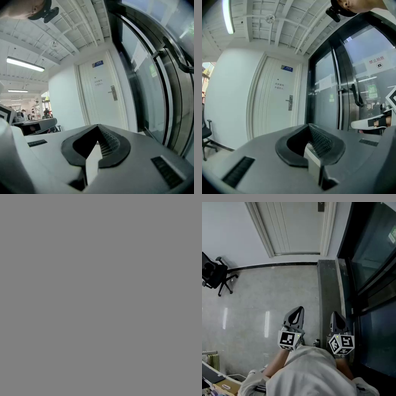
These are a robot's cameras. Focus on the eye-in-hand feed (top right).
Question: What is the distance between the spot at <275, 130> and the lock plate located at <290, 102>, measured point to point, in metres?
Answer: About 0.693 m.

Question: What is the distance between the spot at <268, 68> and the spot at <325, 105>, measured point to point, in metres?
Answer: About 1.441 m.

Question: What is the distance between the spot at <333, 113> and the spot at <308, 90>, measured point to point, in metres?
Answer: About 0.817 m.

